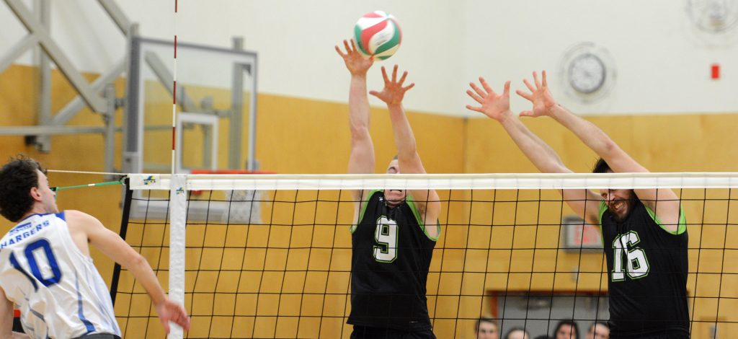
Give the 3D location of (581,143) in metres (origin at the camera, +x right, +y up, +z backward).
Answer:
(2.85, 0.35, -24.28)

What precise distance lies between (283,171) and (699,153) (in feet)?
17.5

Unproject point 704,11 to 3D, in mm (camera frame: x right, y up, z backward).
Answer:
(4258, 2008, -22922)

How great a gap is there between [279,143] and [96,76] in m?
3.87

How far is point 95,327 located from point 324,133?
15.4 m

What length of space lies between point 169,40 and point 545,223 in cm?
673

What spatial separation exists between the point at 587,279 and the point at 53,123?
323 inches

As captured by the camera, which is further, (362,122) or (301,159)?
(301,159)

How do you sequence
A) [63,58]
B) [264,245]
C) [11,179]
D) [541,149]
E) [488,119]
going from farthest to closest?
[488,119] → [264,245] → [63,58] → [541,149] → [11,179]

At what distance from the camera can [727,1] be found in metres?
22.5

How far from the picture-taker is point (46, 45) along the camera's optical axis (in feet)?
58.1

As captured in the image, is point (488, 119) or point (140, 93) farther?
point (488, 119)

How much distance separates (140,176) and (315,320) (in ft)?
38.3

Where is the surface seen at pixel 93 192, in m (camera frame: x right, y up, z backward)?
(-2.91, -0.24, -19.06)

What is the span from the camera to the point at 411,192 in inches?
442

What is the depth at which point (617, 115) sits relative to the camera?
24109 mm

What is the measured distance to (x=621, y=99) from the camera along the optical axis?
79.0 ft

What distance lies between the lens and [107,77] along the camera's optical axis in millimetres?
19094

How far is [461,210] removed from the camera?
26.3 meters

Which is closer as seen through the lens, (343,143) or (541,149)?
(541,149)

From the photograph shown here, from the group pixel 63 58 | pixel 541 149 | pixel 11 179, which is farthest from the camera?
pixel 63 58

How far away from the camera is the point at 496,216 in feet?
83.8

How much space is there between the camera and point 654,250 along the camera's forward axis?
32.1 feet
